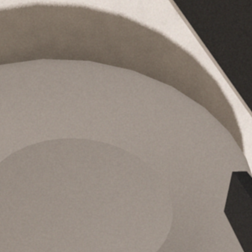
the point at (78, 94) vs the point at (9, 154) closest = The point at (78, 94).
the point at (65, 2) vs the plate at (83, 173) closest = The point at (65, 2).
the point at (107, 194) vs the point at (176, 78) closest = The point at (176, 78).
depth to the point at (53, 136) = 6.2 in.
range to the point at (41, 132) = 6.1 in.
